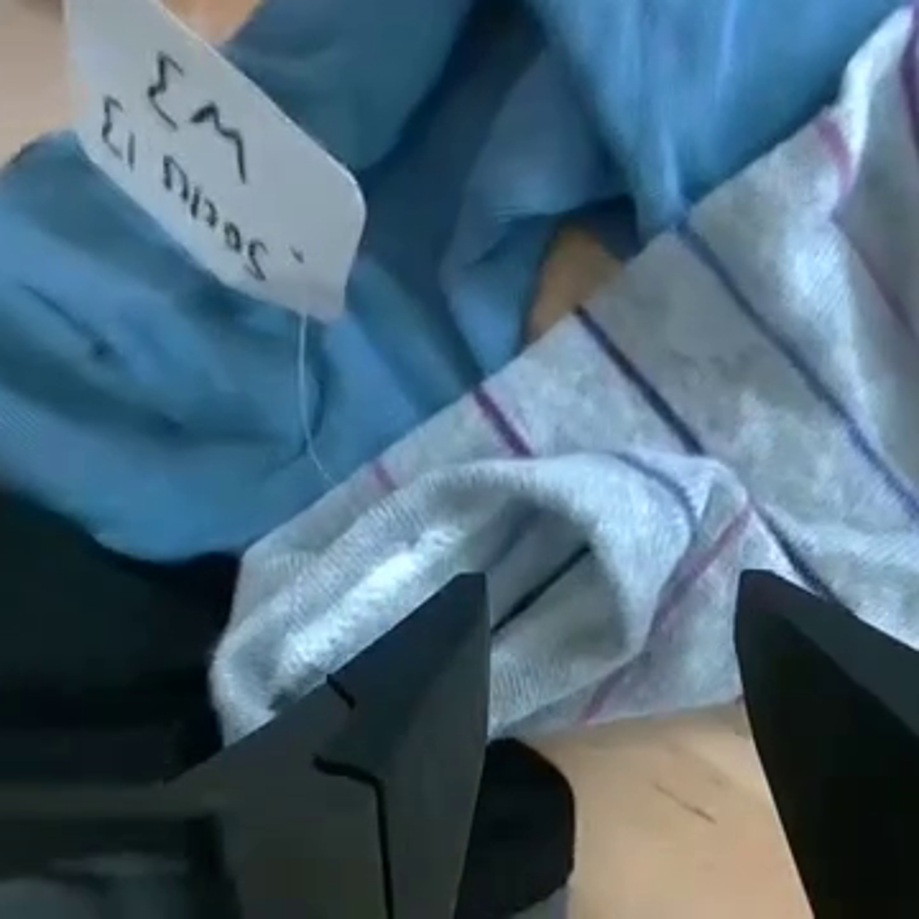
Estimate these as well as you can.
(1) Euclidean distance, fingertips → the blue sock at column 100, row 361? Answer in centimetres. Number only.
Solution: 9.0
